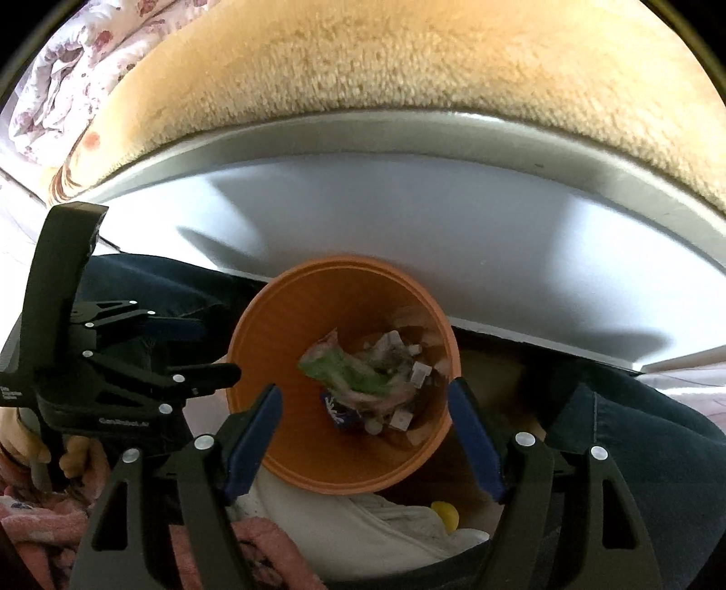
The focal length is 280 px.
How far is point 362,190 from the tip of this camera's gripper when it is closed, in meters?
0.127

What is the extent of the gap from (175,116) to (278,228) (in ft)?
0.628

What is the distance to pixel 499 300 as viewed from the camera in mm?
280

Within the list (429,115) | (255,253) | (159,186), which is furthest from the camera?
(255,253)

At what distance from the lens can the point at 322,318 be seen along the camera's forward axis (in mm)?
381

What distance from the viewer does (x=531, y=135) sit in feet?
0.208

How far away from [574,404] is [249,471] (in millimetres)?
279

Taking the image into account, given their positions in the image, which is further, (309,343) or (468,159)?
(309,343)

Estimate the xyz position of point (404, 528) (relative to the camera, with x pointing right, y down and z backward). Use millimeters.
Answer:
(38, 213, -217)

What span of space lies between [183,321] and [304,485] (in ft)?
0.607

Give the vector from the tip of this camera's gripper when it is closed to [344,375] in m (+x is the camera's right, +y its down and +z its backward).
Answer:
(-0.031, 0.046, -0.246)

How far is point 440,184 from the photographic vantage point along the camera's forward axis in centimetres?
14.2

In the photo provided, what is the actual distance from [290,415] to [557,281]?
1.124 ft

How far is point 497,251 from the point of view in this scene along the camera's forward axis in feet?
0.623

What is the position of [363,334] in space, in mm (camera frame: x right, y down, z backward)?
(-3, 33, -467)

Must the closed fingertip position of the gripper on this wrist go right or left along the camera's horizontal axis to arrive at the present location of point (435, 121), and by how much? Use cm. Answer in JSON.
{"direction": "right", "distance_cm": 2.2}

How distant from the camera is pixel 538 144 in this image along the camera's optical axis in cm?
6.6

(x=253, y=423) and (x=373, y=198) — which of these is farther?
(x=373, y=198)

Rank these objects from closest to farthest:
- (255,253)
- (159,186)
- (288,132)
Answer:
(288,132) < (159,186) < (255,253)

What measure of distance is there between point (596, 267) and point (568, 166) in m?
0.122

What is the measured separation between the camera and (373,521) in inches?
8.46

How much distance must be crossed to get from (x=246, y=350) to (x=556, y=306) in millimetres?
340

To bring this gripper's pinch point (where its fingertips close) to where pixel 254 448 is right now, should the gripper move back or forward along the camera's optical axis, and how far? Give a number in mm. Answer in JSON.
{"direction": "back", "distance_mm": 52}

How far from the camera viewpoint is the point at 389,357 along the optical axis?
45.6cm

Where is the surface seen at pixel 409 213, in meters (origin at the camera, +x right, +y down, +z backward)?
(0.031, -0.070, -0.184)

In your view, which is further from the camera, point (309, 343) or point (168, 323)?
point (309, 343)

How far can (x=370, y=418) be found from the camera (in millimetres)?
441
